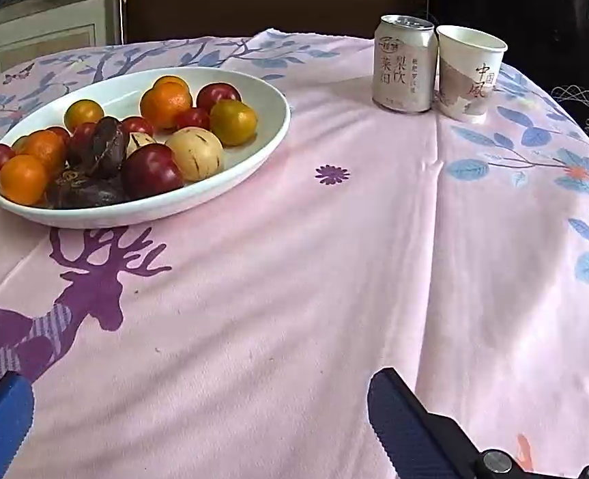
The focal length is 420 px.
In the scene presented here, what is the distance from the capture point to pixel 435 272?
9.41 inches

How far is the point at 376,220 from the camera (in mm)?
275

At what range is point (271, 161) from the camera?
326 millimetres

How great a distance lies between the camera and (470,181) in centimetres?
30.9

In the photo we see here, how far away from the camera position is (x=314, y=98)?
0.417 m

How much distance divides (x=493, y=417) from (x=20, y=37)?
59.82 inches

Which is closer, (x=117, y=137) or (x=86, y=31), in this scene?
(x=117, y=137)

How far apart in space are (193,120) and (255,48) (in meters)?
0.275

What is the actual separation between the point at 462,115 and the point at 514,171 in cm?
9.5

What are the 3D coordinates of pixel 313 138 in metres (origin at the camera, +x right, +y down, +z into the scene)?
(0.018, -0.086, 0.357)

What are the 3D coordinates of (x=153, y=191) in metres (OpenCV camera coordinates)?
(-0.086, -0.030, 0.248)

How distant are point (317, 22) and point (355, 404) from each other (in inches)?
43.10

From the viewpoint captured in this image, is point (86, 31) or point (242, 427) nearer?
point (242, 427)

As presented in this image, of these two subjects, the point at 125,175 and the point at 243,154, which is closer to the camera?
the point at 125,175

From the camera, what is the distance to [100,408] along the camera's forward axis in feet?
0.556

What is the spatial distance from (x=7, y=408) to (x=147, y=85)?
39.6cm

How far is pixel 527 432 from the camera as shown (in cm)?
16.4

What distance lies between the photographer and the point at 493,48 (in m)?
0.329

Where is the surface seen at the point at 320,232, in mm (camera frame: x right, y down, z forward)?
(16, -4, 266)

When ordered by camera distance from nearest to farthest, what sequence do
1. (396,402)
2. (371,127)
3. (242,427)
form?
1. (396,402)
2. (242,427)
3. (371,127)

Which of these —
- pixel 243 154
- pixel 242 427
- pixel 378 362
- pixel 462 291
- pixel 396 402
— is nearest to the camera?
pixel 396 402

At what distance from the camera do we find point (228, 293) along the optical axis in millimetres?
227

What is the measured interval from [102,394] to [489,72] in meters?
0.402
